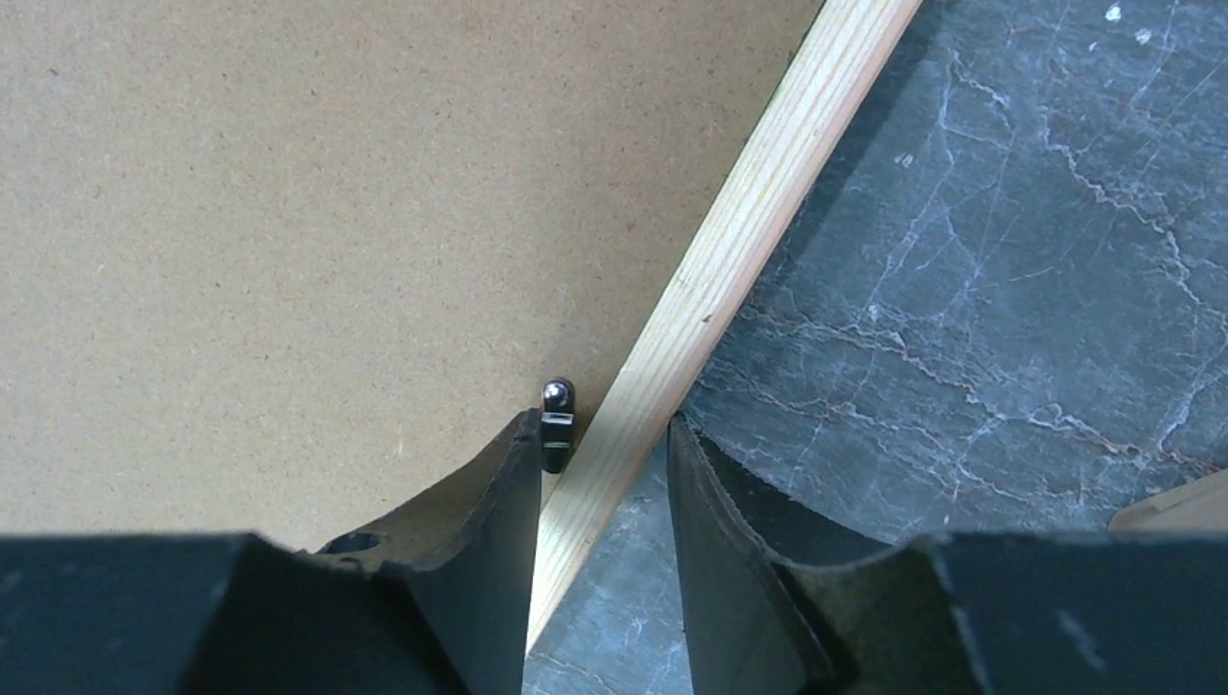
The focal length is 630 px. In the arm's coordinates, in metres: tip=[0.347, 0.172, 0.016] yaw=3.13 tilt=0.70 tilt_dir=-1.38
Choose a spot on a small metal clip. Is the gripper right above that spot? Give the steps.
Small metal clip: pixel (556, 391)
Where the gripper would land: (606, 421)
Gap right in the image ~ -0.012 m
Gap up in the image ~ 0.007 m
Image right, in the arm's axes = (cos(yaw), sin(yaw)) = (cos(3.13), sin(3.13)) = (-1.000, 0.012)
Image up, in the arm's axes = (-sin(yaw), cos(yaw)) = (-0.012, -1.000)
Move = gap right * image right + gap up * image up = -0.012 * (-1.000, 0.012) + 0.007 * (-0.012, -1.000) = (0.012, -0.007) m
Target = tip + move = (0.347, 0.172) + (0.012, -0.007) = (0.359, 0.165) m
Distance to move = sqrt(0.012**2 + (-0.007)**2) = 0.014 m
Lined up (within 0.02 m)? 0.014 < 0.02, so yes
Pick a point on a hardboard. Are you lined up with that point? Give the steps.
Hardboard: pixel (355, 203)
Where the gripper would land: (606, 421)
Gap right in the image ~ -0.060 m
Gap up in the image ~ 0.051 m
Image right, in the arm's axes = (cos(yaw), sin(yaw)) = (cos(3.13), sin(3.13)) = (-1.000, 0.012)
Image up, in the arm's axes = (-sin(yaw), cos(yaw)) = (-0.012, -1.000)
Move = gap right * image right + gap up * image up = -0.060 * (-1.000, 0.012) + 0.051 * (-0.012, -1.000) = (0.059, -0.052) m
Target = tip + move = (0.347, 0.172) + (0.059, -0.052) = (0.406, 0.120) m
Distance to move = sqrt(0.059**2 + (-0.052)**2) = 0.079 m
Lined up (within 0.02 m)? 0.079 >= 0.02, so no
